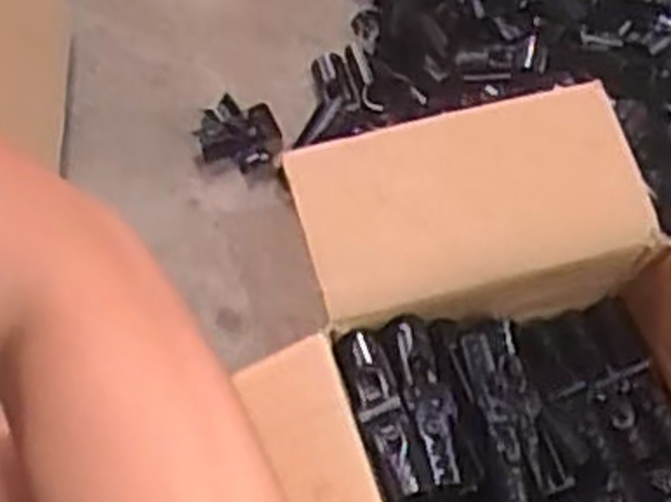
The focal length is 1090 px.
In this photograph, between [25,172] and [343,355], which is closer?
[25,172]

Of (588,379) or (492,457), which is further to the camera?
(588,379)

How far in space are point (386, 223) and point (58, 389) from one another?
48.1 cm

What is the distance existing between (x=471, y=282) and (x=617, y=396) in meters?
0.172

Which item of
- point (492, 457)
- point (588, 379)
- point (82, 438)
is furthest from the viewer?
point (588, 379)

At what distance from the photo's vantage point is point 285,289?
929mm

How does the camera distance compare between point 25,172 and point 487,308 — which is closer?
point 25,172

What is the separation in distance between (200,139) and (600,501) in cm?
45.4

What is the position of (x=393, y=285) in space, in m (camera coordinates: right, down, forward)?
(0.042, 0.025, 0.793)

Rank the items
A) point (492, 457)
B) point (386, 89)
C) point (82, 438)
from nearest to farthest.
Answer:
point (82, 438) < point (492, 457) < point (386, 89)

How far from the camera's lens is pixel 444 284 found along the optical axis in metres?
0.799

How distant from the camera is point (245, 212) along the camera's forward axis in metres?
0.959

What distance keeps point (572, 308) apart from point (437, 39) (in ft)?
0.928

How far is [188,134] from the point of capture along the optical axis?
98.3 cm

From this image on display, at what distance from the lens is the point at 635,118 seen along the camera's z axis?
91.5 cm

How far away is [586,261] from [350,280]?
18.6 centimetres

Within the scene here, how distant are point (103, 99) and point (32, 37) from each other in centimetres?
8.8

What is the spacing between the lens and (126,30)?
3.396 ft

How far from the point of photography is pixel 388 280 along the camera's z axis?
79.4 centimetres

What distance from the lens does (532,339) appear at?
90.6cm

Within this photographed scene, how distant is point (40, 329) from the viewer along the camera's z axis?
0.356 metres

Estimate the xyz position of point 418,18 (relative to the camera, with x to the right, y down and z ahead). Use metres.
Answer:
(0.077, -0.217, 1.024)

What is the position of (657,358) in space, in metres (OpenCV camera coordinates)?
(0.257, 0.086, 0.882)
